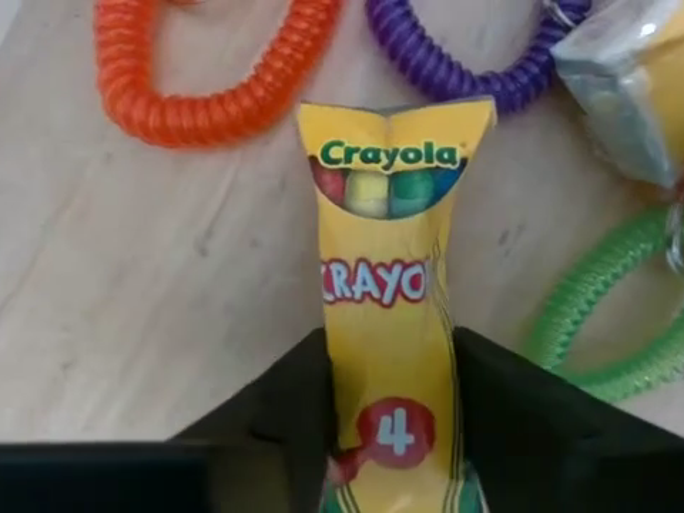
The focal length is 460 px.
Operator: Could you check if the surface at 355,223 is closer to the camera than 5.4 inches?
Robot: Yes.
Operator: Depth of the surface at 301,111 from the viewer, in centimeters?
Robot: About 8.2 centimeters.
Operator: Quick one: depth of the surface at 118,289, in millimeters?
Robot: About 99 millimeters.
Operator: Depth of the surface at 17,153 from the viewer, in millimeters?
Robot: About 94 millimeters.
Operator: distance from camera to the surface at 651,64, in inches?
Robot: About 2.9 inches.
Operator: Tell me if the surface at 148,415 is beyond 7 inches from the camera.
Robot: No.
